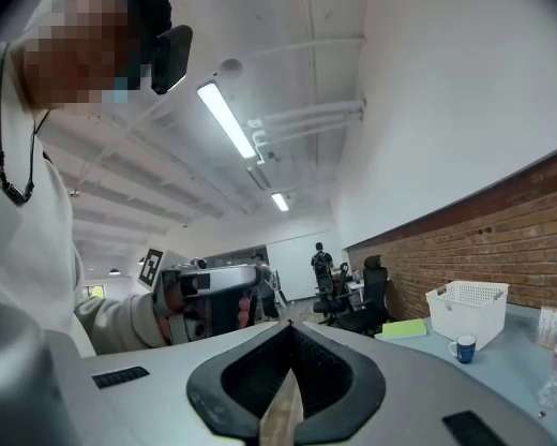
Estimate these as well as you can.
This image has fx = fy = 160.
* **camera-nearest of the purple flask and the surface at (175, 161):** can't see any purple flask
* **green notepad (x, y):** (409, 328)
